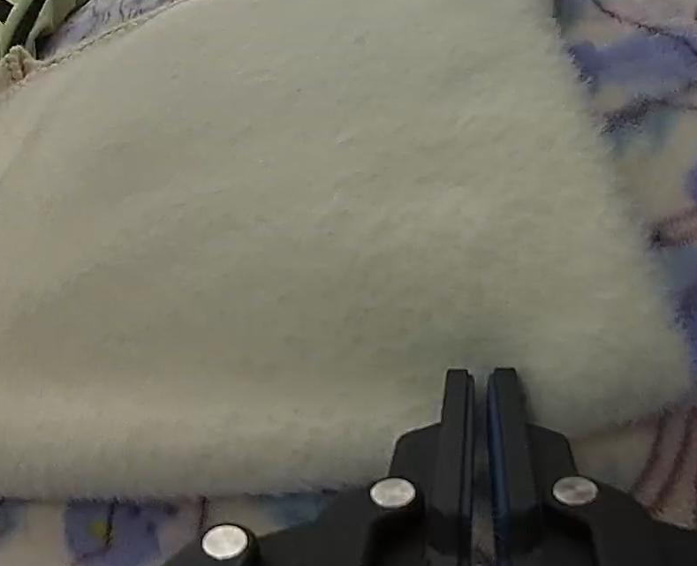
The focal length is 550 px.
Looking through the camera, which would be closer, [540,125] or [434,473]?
[434,473]

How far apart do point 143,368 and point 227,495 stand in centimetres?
4.3

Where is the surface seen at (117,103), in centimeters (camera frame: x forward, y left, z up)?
(22.2, 10.9, 7.7)

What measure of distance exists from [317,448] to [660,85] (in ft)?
0.53

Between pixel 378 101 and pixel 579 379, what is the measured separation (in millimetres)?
105

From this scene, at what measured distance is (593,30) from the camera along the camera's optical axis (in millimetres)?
188

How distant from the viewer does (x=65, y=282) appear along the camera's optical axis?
172mm

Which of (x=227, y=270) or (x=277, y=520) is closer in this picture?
(x=277, y=520)

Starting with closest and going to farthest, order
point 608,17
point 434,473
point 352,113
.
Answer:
point 434,473 → point 352,113 → point 608,17

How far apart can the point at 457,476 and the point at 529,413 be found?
0.04m

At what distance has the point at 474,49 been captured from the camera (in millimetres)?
161

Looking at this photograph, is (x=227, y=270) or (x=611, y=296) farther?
(x=227, y=270)

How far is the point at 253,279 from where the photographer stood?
147 millimetres

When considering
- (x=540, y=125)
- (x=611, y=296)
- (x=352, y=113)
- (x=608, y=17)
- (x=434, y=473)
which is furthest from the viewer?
(x=608, y=17)

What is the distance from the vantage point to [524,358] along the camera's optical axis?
0.379 ft

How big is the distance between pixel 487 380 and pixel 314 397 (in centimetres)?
4.2

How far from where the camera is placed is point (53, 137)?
228mm

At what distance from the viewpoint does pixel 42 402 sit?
15.7 centimetres

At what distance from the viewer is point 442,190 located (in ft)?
0.45

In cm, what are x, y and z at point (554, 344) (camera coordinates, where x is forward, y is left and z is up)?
(11.3, -4.5, -1.4)

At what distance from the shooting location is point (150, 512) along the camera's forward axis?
0.15 m

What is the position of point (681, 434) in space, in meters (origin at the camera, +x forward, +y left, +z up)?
(0.102, -0.073, -0.036)

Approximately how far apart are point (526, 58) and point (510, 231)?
0.209ft
